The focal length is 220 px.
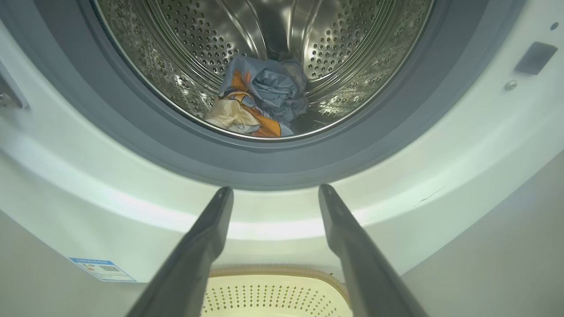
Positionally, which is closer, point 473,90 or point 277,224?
point 473,90

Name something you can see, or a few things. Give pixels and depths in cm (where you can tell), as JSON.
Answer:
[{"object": "clothes", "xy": [260, 101], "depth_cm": 33.3}, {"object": "blue label sticker", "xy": [102, 270], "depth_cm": 30.0}, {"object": "steel drum", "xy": [184, 49]}]

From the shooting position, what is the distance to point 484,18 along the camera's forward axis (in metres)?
0.114

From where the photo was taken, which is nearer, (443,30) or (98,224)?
(443,30)

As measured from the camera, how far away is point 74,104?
14.0 centimetres

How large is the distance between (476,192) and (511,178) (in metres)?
0.031

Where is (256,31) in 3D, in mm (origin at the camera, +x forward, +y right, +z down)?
(409, -50, -235)

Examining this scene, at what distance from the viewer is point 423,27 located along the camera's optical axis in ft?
0.502

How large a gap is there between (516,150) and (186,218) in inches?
12.26

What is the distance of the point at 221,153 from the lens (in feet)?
0.706

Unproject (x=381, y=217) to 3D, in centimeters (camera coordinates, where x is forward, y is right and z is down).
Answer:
(23.0, 10.6, 6.9)

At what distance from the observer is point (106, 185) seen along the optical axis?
193 millimetres

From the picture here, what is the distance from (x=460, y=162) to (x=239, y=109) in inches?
10.69

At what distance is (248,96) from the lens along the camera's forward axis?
326 mm

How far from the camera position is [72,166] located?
0.175 metres

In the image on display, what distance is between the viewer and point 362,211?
0.236m

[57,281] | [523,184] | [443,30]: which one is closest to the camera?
[443,30]

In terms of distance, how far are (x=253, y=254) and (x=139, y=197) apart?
152 mm
